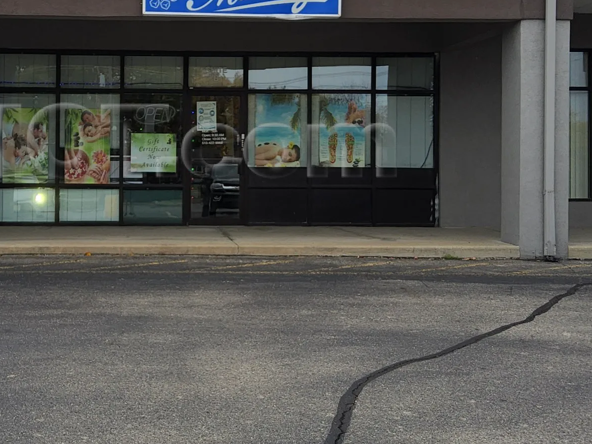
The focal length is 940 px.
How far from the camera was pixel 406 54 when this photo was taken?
16953 mm

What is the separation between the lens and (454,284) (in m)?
11.5

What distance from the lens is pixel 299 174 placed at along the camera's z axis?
16767 mm

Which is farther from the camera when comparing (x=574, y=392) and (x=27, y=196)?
(x=27, y=196)

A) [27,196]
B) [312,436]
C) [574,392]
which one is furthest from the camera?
[27,196]

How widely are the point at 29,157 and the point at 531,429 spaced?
1176 cm

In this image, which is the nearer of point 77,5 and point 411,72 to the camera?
point 77,5

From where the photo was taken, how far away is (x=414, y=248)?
46.0ft

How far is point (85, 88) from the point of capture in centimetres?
1596

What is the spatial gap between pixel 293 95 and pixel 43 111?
4.41 m

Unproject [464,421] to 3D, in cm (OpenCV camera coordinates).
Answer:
(102, 121, 609)

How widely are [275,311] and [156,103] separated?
764 cm

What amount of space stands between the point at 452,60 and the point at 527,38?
305 cm

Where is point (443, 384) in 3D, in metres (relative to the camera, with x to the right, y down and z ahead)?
(1.02, 1.13, 6.96)

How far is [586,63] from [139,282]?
1017 cm

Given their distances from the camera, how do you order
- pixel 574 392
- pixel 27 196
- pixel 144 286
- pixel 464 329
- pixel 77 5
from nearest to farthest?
pixel 574 392 < pixel 464 329 < pixel 144 286 < pixel 77 5 < pixel 27 196

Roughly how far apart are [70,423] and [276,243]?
28.6ft

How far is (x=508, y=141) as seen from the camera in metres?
14.4

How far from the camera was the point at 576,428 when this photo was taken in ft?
19.8

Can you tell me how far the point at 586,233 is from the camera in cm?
1632

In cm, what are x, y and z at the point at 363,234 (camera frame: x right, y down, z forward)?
(108, 18, 1578)

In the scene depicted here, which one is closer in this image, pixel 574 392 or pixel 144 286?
pixel 574 392

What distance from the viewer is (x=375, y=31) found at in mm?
16595
